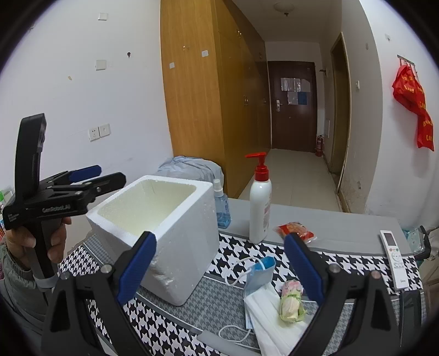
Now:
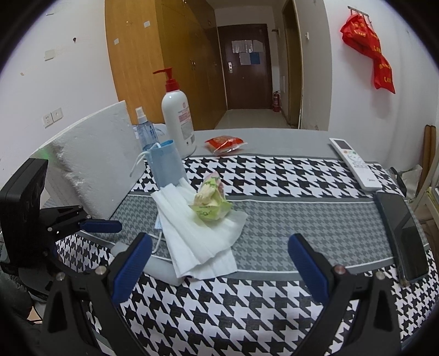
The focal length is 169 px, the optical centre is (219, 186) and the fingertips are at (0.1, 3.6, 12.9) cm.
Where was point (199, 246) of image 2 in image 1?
[282, 344]
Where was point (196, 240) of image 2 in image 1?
[280, 339]
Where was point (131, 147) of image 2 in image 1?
[213, 231]
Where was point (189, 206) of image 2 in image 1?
[274, 310]
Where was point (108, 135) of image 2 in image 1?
[197, 227]
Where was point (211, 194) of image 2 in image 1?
[297, 308]
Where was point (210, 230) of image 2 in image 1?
[288, 329]
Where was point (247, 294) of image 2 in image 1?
out of view
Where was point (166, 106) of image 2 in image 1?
[256, 197]
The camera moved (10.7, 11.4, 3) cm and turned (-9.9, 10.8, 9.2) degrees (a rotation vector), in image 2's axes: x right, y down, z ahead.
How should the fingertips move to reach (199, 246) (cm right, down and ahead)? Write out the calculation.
In image 1: (282, 344)
Lens distortion: too large to triangulate
Depth ≈ 15.8 cm
Right of the camera ≈ -2.0 cm
Down from the camera ≈ 6.0 cm
From the fingertips = (right, down, depth) − fingertips = (-2.0, 6.0, 15.8) − (0.1, 3.6, 12.9) = (-2.1, 2.4, 2.9) cm
Would closing now pinch that exact spot? no
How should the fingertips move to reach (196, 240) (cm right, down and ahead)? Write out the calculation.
In image 1: (280, 339)
Lens distortion: too large to triangulate
Depth ≈ 16.3 cm
Right of the camera ≈ -2.4 cm
Down from the camera ≈ 5.4 cm
From the fingertips = (right, down, depth) − fingertips = (-2.4, 5.4, 16.3) − (0.1, 3.6, 12.9) = (-2.5, 1.8, 3.4) cm
Would closing now pinch that exact spot? no
